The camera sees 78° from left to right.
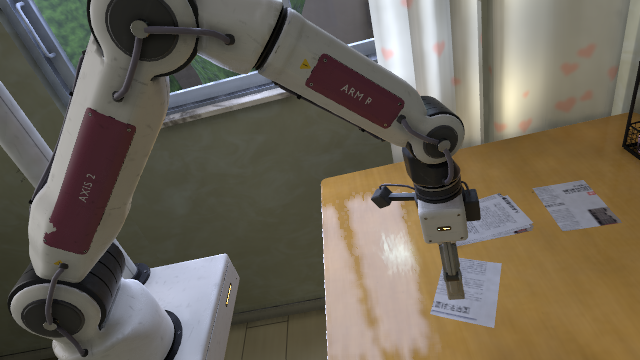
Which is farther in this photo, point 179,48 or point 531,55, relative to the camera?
point 531,55

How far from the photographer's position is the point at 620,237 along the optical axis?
72.2cm

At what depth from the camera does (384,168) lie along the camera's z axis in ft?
3.577

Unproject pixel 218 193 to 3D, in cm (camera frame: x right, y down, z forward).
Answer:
(-35.4, 4.7, 136.9)

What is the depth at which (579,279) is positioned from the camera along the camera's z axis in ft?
2.210

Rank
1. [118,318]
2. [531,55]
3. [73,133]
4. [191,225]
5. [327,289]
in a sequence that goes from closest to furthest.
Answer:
[73,133] → [118,318] → [327,289] → [531,55] → [191,225]

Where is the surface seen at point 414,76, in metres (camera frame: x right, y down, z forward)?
(0.241, -0.264, 1.003)

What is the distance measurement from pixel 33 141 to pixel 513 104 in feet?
3.389

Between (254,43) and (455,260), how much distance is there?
414 millimetres

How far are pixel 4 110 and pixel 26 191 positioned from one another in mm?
955

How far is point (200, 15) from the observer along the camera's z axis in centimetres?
36.5

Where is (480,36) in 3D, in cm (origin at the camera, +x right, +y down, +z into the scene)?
(37.9, -33.9, 92.9)

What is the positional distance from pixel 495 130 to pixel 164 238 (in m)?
1.194

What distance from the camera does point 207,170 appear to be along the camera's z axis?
1316 mm

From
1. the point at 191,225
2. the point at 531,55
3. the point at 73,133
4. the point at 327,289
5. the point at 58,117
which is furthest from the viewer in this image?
the point at 191,225

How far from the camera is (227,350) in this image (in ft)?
5.462

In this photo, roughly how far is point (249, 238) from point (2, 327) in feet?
4.124

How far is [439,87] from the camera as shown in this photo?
0.989 meters

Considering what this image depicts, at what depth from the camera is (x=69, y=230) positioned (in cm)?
45.0

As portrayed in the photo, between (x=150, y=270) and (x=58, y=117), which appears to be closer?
(x=150, y=270)

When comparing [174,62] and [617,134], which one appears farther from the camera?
[617,134]

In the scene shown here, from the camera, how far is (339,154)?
129.2 cm

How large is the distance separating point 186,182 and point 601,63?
4.082 feet
